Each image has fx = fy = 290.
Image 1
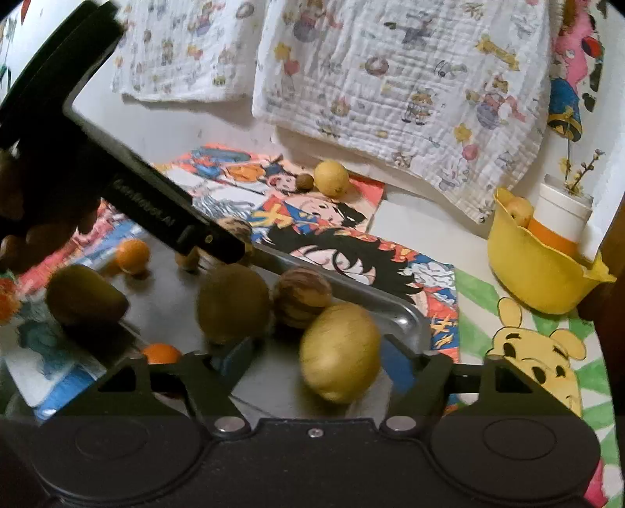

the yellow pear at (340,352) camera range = 16 centimeters
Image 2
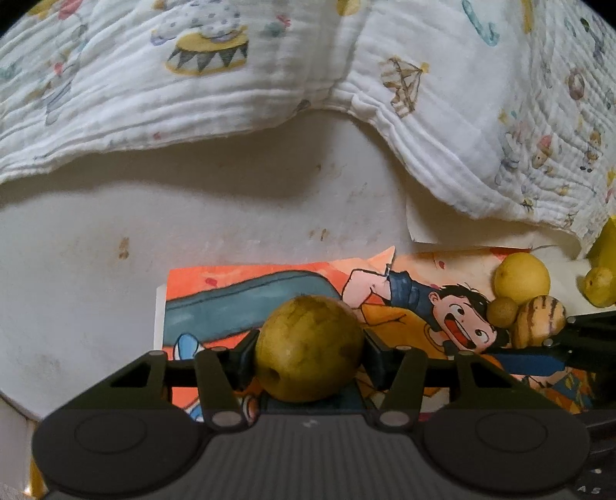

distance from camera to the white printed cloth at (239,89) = 10 centimeters
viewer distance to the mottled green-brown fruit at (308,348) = 12 centimeters
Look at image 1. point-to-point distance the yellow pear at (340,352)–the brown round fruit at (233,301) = 8 centimeters
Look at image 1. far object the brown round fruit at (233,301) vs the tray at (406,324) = the tray
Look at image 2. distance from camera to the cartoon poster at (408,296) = 21 centimeters
